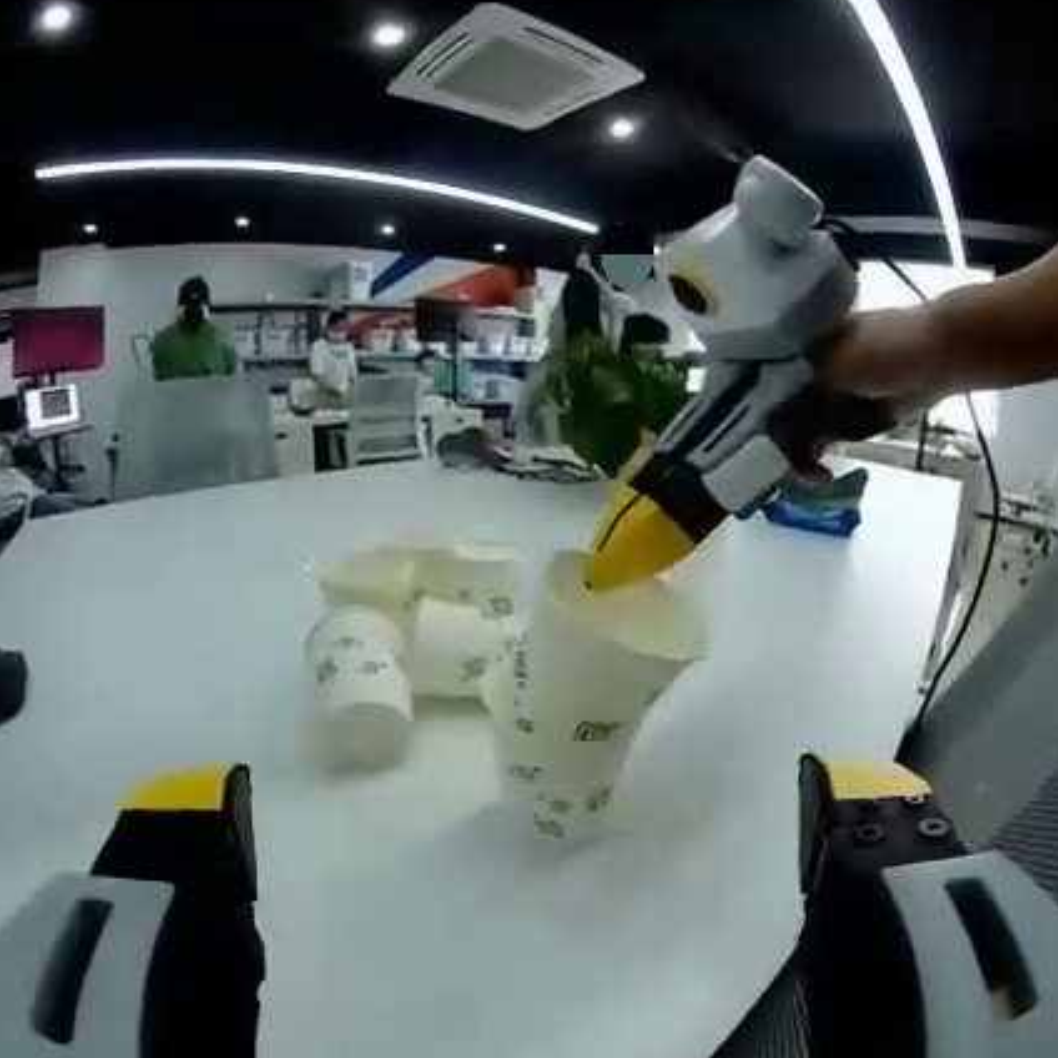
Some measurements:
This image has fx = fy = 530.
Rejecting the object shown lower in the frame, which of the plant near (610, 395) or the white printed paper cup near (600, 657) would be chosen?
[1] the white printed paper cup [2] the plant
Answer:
[2]
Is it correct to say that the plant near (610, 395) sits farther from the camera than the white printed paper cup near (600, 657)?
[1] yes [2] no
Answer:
[1]
